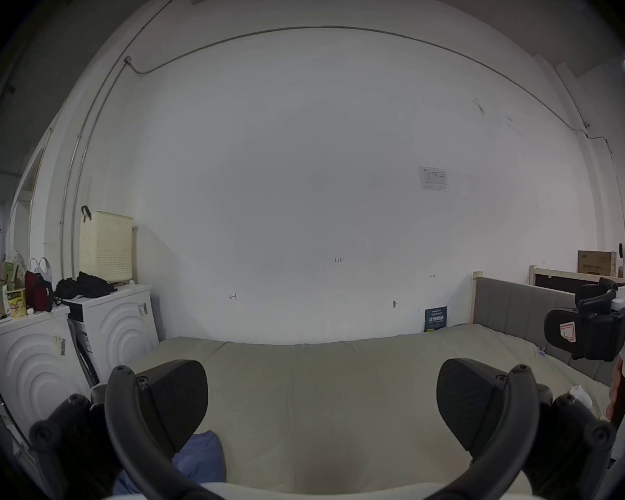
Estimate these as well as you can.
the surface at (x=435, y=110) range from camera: 1140 mm
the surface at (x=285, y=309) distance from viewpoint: 1149 mm
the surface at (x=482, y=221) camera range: 1121 mm
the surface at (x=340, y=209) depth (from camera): 1155 mm
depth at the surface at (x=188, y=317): 1171 mm
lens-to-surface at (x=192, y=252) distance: 1177 mm
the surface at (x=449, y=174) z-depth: 1137 mm
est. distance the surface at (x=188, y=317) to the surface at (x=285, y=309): 693 mm
